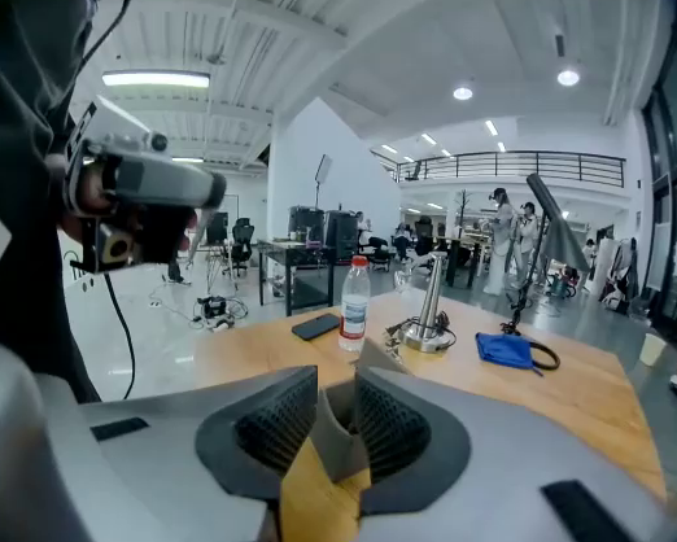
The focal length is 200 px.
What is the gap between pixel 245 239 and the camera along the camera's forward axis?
3.703 meters

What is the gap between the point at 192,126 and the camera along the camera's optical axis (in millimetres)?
2641

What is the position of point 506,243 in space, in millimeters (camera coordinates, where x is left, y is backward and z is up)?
(-2253, -2150, 390)

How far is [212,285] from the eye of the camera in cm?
315.0

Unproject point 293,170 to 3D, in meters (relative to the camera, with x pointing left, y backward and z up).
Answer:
(0.707, -2.887, 1.597)

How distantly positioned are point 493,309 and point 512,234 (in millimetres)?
1060

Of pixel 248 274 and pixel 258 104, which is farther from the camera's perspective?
pixel 248 274

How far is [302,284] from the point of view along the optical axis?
89.31 inches

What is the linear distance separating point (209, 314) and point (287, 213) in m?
1.889

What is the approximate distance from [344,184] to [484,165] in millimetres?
3585

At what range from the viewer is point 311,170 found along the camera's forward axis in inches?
120.47

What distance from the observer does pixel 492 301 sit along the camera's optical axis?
2.147 metres

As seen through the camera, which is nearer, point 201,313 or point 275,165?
point 201,313

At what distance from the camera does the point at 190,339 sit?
168.7 cm

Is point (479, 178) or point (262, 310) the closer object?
point (262, 310)

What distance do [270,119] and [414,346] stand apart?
352.7cm

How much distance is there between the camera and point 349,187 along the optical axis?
360.6 centimetres

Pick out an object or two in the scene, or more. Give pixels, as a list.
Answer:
- grey pen holder [336,440]
